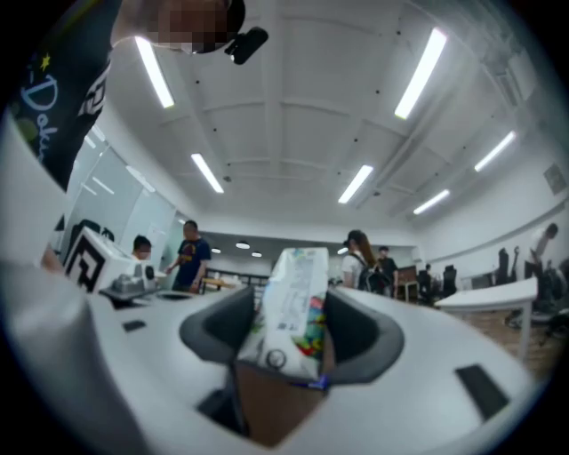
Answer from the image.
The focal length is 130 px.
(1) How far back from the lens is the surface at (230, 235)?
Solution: Roughly 3.79 m.
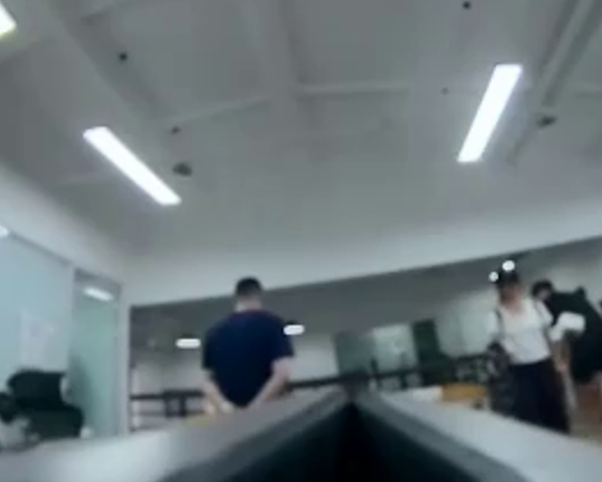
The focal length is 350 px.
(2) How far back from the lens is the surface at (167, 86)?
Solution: Roughly 3.11 m.
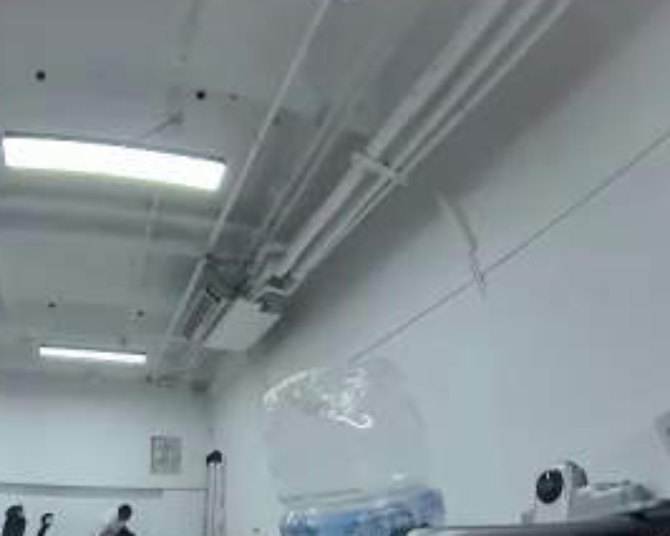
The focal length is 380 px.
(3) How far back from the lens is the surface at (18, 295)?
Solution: Roughly 3.10 m.
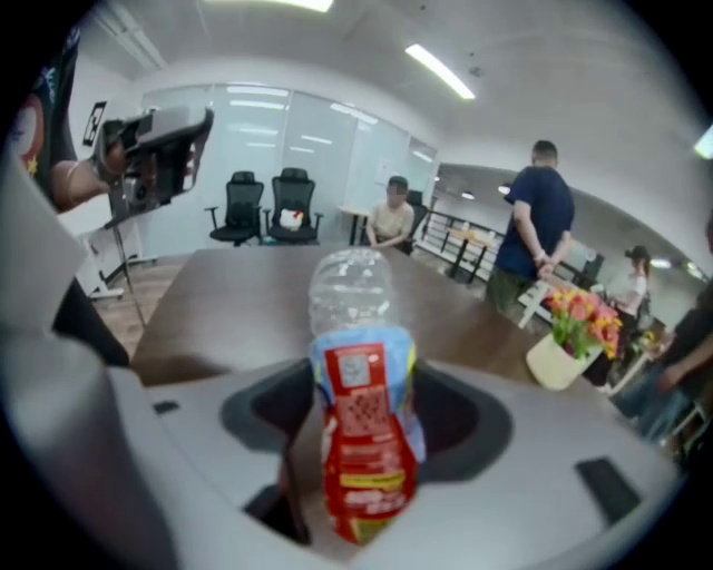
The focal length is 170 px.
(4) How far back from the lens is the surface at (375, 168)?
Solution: Roughly 2.61 m.
